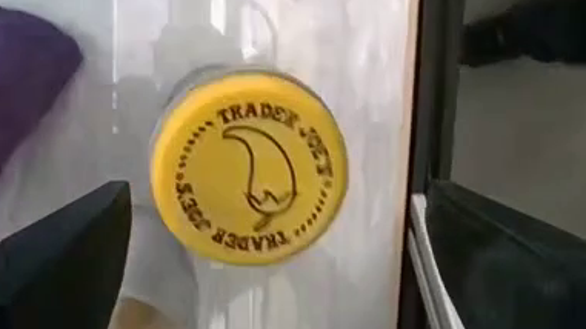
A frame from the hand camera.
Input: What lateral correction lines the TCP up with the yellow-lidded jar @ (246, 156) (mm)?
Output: 8 millimetres left.
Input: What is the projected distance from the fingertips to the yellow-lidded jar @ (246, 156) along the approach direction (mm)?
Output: 11 millimetres.
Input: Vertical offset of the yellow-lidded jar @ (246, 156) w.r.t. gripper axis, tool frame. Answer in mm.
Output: 7 millimetres up.
